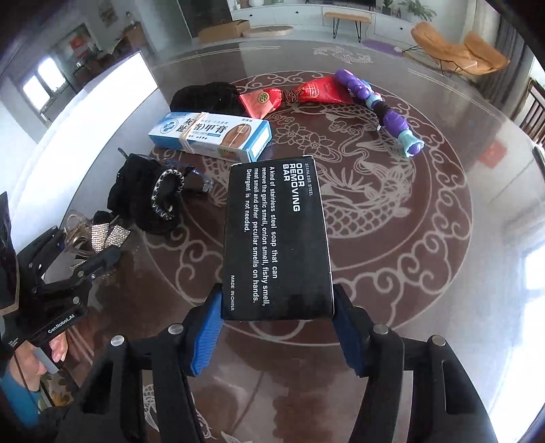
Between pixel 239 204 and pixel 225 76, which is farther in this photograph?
pixel 225 76

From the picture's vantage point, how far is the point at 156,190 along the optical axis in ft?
0.355

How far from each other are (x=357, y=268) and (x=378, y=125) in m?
0.130

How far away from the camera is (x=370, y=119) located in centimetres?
15.5

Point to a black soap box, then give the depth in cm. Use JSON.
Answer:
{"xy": [278, 235], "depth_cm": 11.0}

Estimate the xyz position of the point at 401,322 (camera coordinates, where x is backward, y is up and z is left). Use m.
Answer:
(-0.096, -0.050, -0.071)

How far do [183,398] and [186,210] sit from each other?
4.89 inches

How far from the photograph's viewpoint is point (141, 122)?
0.704 ft

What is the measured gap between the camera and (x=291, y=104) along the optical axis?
0.173m

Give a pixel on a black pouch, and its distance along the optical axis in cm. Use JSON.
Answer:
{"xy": [204, 97], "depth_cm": 15.2}

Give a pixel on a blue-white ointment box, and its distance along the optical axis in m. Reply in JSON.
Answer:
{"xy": [211, 136], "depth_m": 0.140}

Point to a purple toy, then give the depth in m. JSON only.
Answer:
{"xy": [385, 109], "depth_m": 0.132}

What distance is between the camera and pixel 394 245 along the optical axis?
0.372ft

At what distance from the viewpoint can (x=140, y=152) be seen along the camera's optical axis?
182 mm

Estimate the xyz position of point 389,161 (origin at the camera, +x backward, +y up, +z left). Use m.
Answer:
(-0.136, 0.056, -0.086)

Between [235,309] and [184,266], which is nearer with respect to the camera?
[235,309]

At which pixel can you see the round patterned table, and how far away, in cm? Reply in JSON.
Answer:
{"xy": [426, 239], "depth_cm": 11.1}

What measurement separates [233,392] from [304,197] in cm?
11.9

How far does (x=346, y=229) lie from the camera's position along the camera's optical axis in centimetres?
12.1

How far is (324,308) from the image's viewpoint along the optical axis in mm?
95

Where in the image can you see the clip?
(92, 239)

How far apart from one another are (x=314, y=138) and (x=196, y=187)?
0.098m
